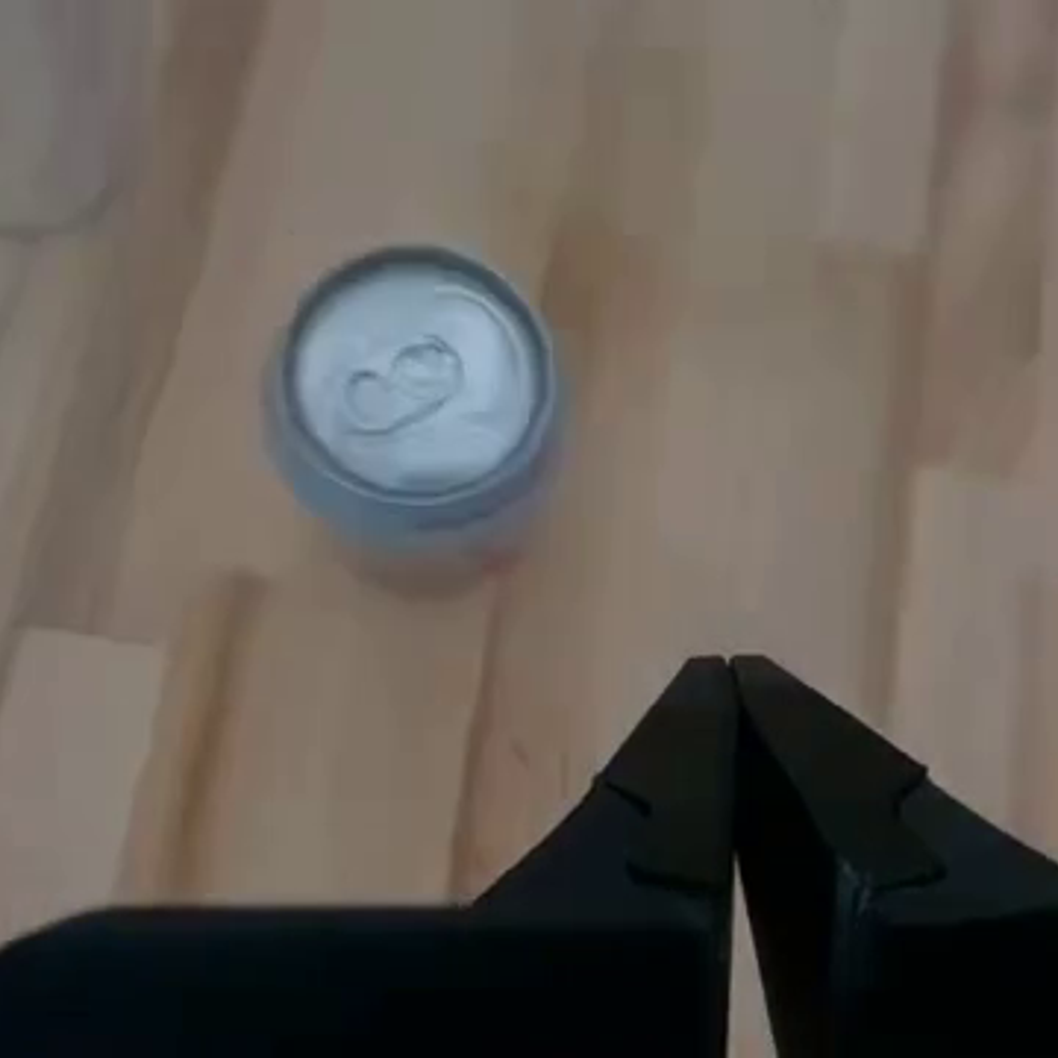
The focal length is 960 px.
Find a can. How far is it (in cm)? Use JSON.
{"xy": [409, 380], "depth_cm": 18.9}
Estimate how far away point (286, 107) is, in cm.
31.8
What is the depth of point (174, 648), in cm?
28.6
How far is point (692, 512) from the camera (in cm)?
32.4
